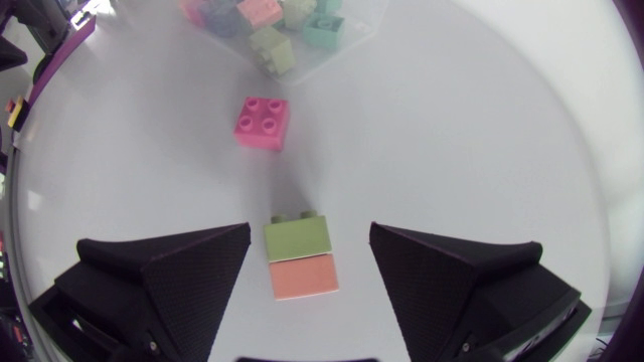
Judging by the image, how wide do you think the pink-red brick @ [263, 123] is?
Best guess: 3.3 cm.

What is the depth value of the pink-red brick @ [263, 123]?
I'd say 14.2 cm.

